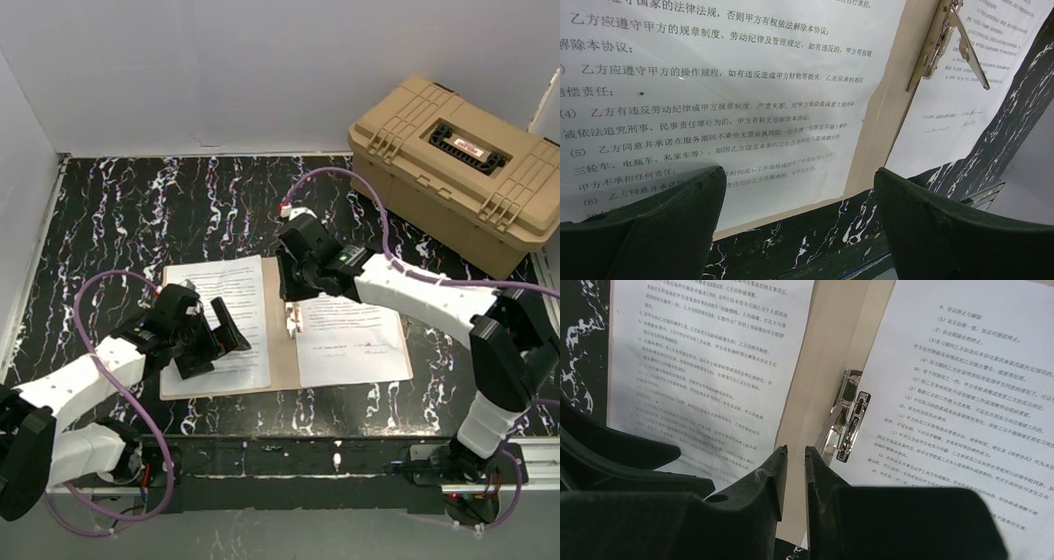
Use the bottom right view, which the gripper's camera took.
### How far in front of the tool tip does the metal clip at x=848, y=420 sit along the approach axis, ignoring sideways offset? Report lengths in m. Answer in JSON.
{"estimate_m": 0.068}

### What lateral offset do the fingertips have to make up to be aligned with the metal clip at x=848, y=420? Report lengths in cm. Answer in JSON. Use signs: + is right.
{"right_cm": 4.7}

